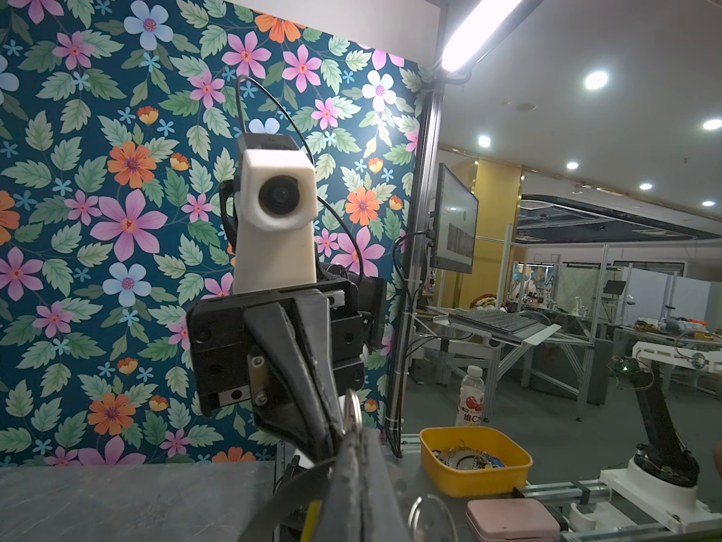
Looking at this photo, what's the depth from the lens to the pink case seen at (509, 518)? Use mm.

Around 556 millimetres

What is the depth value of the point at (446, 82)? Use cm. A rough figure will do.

Around 72 centimetres

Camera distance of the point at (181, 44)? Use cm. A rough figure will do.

Around 65 centimetres

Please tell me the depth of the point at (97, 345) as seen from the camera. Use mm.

Around 648 millimetres

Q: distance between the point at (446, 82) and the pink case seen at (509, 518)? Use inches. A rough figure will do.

Around 34 inches

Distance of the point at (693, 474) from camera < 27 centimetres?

No

